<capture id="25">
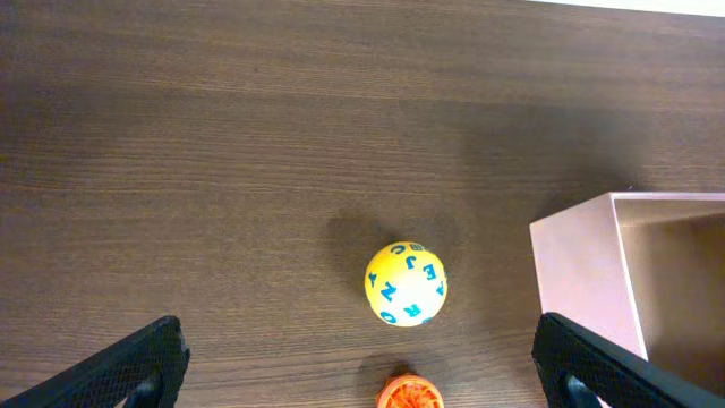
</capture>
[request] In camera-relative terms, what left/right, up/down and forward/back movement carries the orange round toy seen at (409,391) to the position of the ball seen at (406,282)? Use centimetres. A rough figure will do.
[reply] left 0 cm / up 9 cm / back 2 cm
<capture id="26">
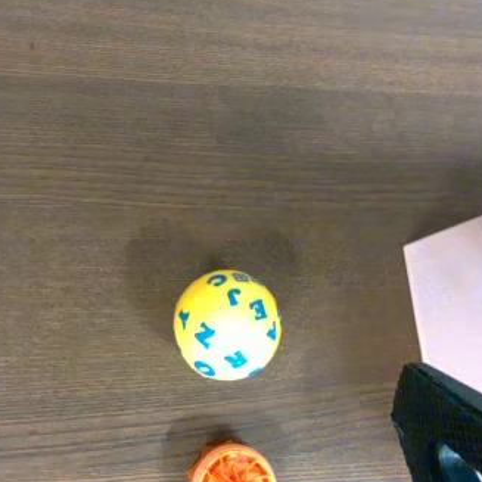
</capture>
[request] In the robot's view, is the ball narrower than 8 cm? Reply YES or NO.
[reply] YES
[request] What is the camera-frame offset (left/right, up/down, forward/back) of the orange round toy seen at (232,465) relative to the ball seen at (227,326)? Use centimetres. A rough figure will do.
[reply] right 0 cm / down 9 cm / forward 2 cm
